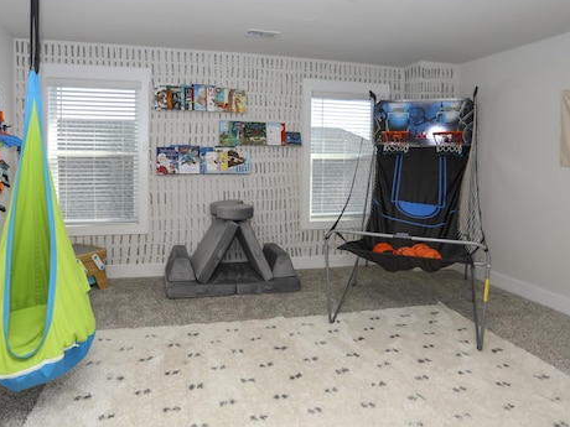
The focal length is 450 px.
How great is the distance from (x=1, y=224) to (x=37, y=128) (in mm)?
1902

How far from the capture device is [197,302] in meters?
3.62

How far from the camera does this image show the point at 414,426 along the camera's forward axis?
79.2 inches

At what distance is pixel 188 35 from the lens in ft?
12.3

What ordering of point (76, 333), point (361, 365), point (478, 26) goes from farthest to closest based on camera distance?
1. point (478, 26)
2. point (361, 365)
3. point (76, 333)

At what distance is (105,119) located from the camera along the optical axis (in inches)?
162

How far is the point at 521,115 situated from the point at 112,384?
378cm

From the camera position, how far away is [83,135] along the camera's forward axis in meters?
4.10

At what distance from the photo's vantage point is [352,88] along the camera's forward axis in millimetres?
4726

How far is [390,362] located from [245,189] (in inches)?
94.4

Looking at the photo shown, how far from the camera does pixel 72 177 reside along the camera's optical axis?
411 centimetres

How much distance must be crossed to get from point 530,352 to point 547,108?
2009 mm

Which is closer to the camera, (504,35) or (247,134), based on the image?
(504,35)

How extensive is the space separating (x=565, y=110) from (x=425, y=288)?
1.80 metres

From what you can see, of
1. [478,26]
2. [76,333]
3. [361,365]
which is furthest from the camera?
[478,26]

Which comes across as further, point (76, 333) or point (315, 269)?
point (315, 269)

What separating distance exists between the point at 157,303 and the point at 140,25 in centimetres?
218

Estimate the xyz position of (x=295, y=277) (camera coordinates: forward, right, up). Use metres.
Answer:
(3.99, 0.09, -0.57)

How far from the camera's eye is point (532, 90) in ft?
12.6

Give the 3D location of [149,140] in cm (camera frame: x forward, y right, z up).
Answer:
(421, -127, 68)

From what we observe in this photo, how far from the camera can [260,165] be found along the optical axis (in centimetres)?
454

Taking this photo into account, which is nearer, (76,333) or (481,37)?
(76,333)

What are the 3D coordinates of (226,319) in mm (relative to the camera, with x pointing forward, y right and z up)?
(3254, -426, -769)
